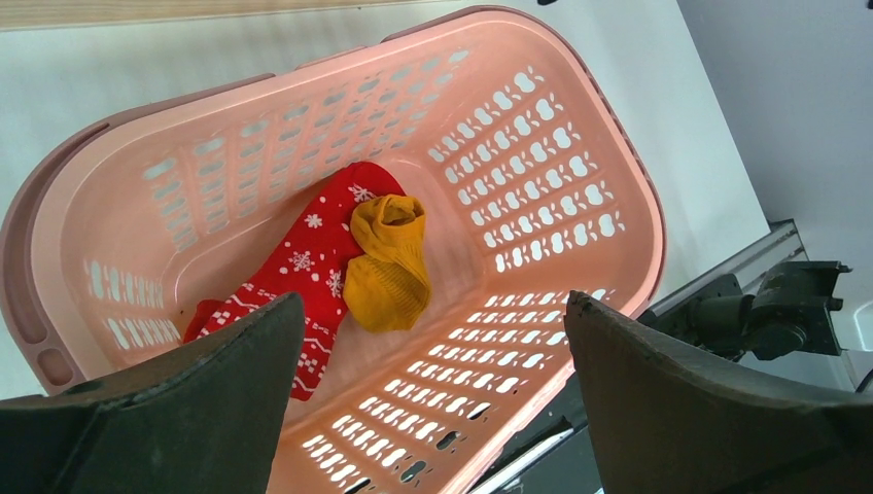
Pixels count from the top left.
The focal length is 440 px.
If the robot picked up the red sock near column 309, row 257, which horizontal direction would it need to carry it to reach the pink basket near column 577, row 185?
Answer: Right.
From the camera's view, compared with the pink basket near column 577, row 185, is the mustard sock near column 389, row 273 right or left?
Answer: Left.
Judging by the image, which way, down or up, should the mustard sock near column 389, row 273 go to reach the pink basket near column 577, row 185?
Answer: Up.
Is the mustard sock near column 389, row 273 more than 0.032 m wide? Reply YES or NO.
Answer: YES.
